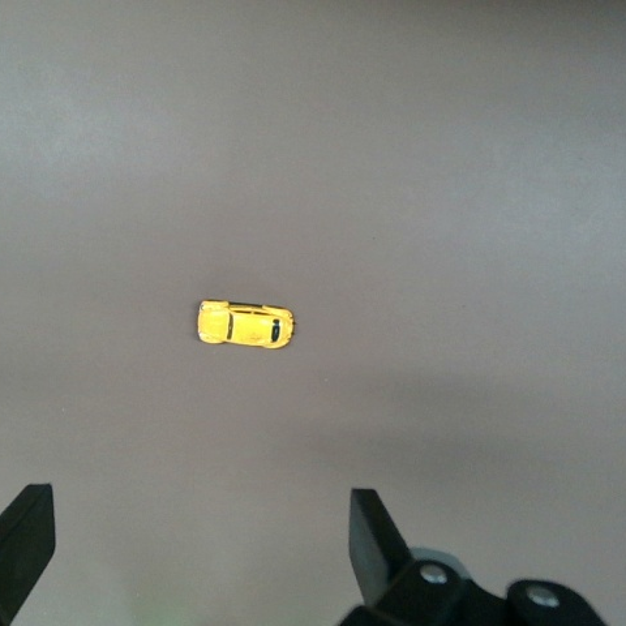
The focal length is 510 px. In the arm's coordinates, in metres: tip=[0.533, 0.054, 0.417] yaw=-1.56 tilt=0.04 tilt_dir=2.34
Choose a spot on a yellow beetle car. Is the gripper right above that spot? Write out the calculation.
Yellow beetle car: at (226, 322)
Spot straight below the gripper: (236, 318)
Error right in the picture ≈ -0.011 m
Error up in the picture ≈ -0.006 m
Picture right, in the arm's axes = (cos(yaw), sin(yaw)) = (cos(-1.56), sin(-1.56)) = (0.011, -1.000)
Picture up, in the arm's axes = (-sin(yaw), cos(yaw)) = (1.000, 0.011)
Move = error right * picture right + error up * picture up = -0.011 * (0.011, -1.000) + (-0.006) * (1.000, 0.011) = (-0.006, 0.011) m
New position = tip + move = (0.533, 0.054) + (-0.006, 0.011) = (0.527, 0.065) m
Length of the move = sqrt((-0.006)^2 + 0.011^2) = 0.013 m
Lined up (within 0.02 m)? 0.013 < 0.02, so yes
